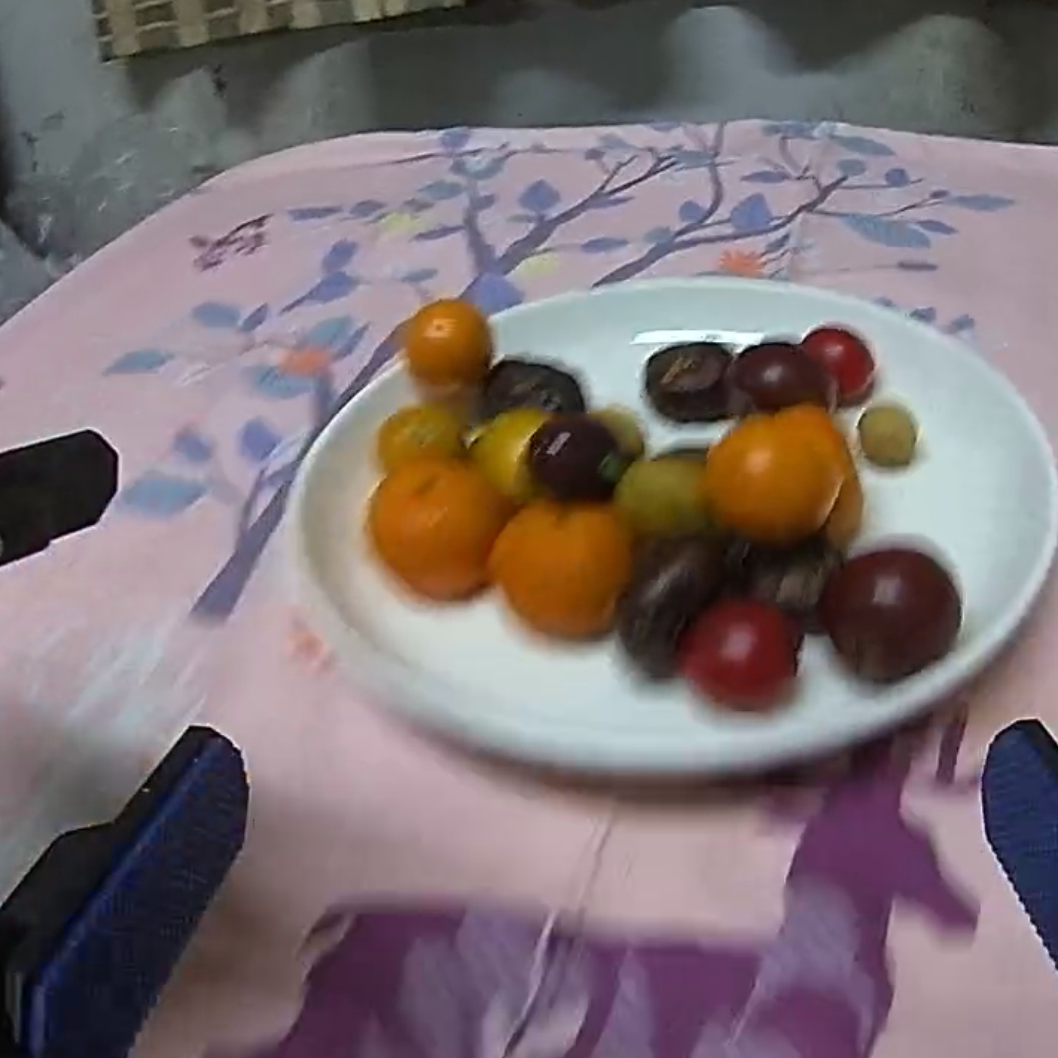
<question>in this photo, which way does the white plate @ (426, 646) have to slide to end up at the red fruit @ (740, 653): right or left?</question>
<answer>Right</answer>
<question>Is the red fruit @ (740, 653) too wide for the fingers, given they open to 2 inches?</question>
<answer>No</answer>
